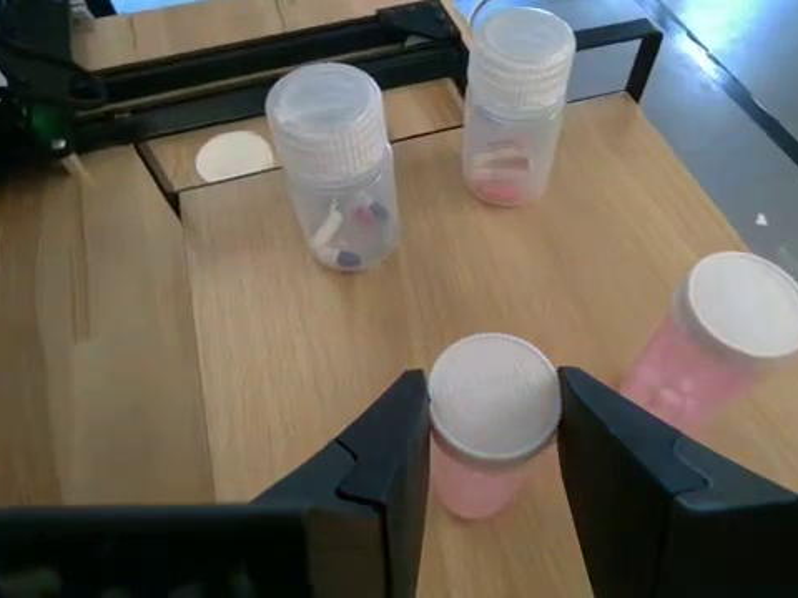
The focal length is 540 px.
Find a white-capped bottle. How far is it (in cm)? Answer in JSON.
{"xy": [524, 39], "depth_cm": 16.7}
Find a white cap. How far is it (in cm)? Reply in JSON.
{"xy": [325, 100], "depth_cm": 15.1}
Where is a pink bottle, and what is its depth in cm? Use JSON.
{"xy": [735, 329], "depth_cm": 11.0}
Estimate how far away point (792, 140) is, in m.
1.652
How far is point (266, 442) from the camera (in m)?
0.155
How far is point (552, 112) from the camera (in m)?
0.180
